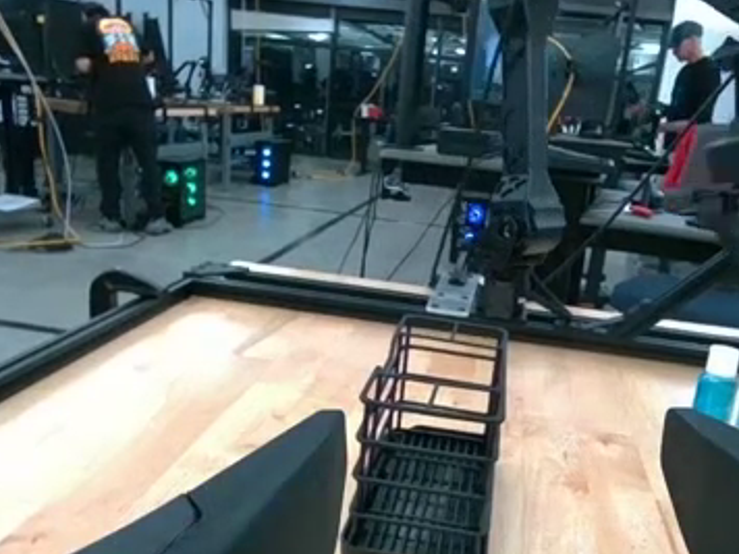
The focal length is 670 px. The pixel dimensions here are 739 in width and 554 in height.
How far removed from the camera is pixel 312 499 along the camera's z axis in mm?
87

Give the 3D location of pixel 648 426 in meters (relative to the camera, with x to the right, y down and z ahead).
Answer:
(0.234, 0.125, 0.537)

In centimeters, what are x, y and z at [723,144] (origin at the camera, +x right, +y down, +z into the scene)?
(29.0, -11.0, 52.8)

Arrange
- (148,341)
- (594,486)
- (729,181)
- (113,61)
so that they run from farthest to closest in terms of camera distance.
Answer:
(113,61)
(148,341)
(729,181)
(594,486)

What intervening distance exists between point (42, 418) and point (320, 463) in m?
0.469

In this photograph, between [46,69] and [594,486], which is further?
[46,69]

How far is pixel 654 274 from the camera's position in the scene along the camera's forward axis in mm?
2056

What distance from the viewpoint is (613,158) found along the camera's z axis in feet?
4.299

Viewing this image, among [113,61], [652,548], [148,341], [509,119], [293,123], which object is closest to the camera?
[652,548]

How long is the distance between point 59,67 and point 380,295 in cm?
403.4

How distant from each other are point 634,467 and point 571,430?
64 mm

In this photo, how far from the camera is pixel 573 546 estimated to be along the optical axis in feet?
1.233

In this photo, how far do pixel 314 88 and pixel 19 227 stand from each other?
241.6 cm

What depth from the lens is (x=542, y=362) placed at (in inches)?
26.16

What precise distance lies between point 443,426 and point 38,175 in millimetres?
4806

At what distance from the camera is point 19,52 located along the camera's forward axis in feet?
13.216

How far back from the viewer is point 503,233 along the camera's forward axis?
735 millimetres

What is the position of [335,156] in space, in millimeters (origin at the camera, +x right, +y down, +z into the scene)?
(-267, -994, 5688)

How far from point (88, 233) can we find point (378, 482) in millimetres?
4244

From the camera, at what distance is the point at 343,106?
18.199ft

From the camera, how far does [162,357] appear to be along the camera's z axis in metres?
0.613

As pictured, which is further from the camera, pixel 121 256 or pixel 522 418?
pixel 121 256

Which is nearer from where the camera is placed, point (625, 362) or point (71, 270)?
point (625, 362)
